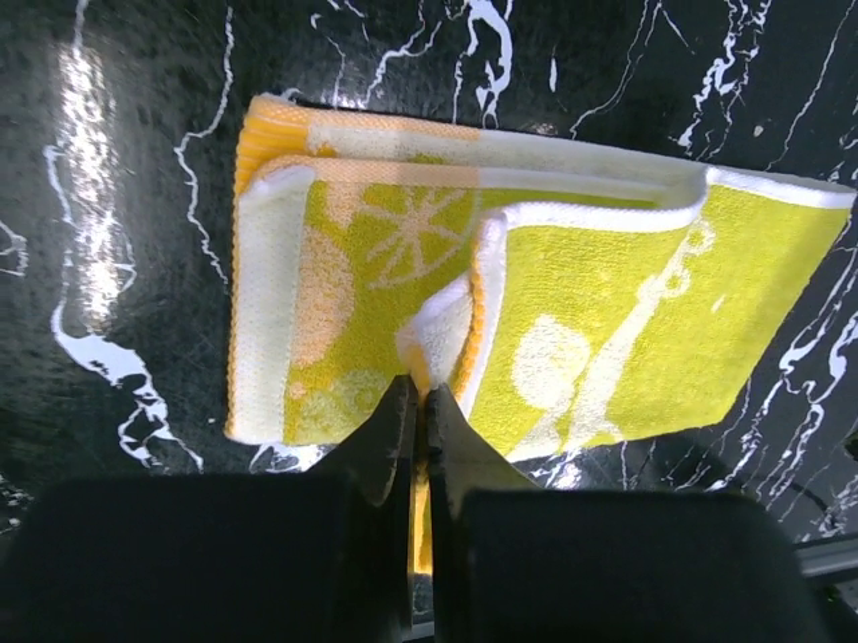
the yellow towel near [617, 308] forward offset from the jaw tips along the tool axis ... 55 mm.
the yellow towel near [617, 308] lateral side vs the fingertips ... Right.
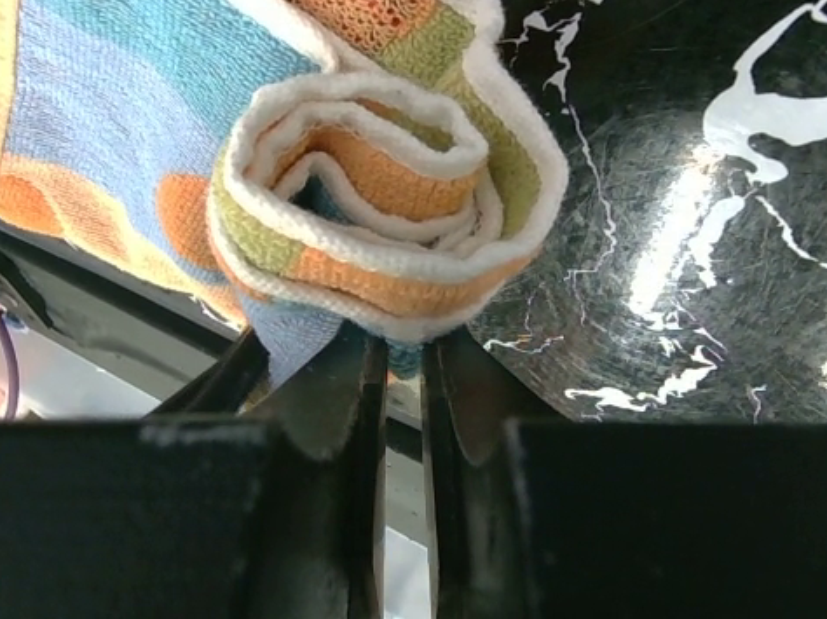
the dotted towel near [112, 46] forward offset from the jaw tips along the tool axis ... 34 mm.
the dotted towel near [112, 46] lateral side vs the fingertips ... Left.
